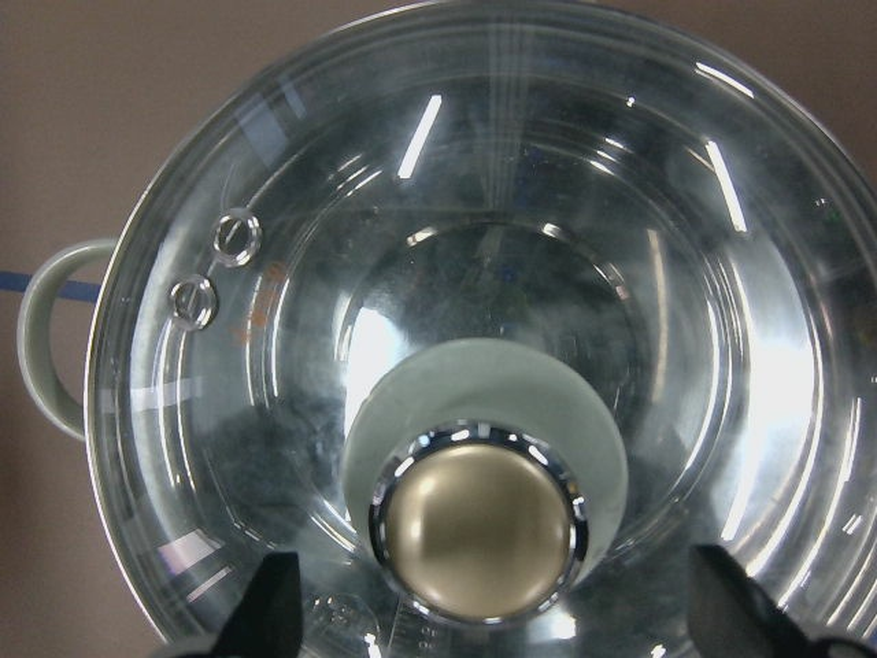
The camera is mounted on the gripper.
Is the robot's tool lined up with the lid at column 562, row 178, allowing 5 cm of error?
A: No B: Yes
A
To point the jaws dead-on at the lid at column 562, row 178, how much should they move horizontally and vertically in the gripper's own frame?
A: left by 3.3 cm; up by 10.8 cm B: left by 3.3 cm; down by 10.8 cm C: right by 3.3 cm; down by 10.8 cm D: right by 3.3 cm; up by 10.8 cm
D
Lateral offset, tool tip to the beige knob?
Left by 0.5 cm.
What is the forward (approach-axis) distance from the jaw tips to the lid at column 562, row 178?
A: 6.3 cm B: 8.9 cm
B
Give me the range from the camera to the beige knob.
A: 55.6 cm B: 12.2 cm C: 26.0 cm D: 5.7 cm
B
